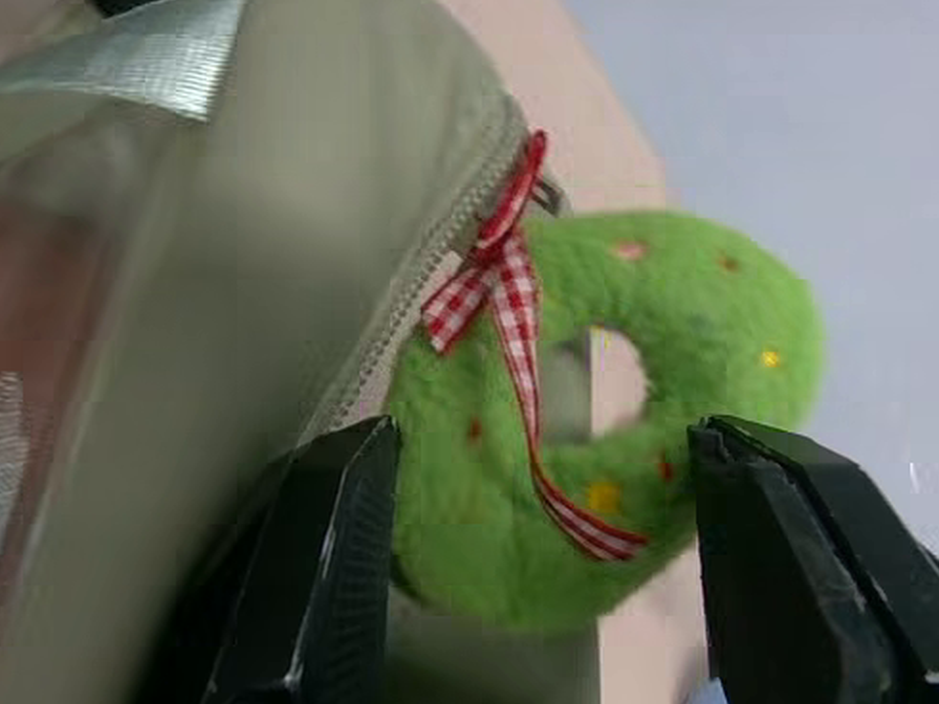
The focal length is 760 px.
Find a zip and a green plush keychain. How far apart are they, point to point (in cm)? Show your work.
Zip: at (505, 132), depth ~ 11.5 cm
Green plush keychain: at (526, 532), depth ~ 10.6 cm
Difference across the image ~ 5.9 cm
Depth difference = 11.5 - 10.6 = 0.9 cm
Distance = sqrt(difference across the image**2 + depth difference**2) = sqrt(5.9**2 + 0.9**2) = 6.0 cm
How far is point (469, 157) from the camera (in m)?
0.109
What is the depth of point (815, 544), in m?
0.067
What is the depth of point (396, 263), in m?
0.100
